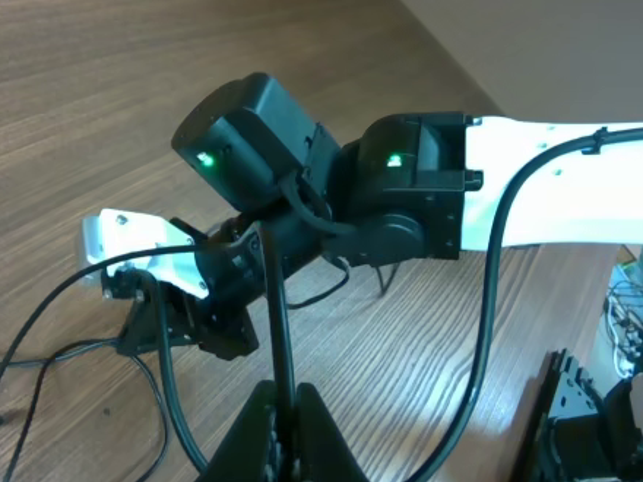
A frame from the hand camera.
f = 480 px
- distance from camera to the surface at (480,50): 0.924 m.
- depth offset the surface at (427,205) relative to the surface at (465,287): -0.389 m.
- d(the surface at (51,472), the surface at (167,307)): 0.149 m.
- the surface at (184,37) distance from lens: 0.574 m.
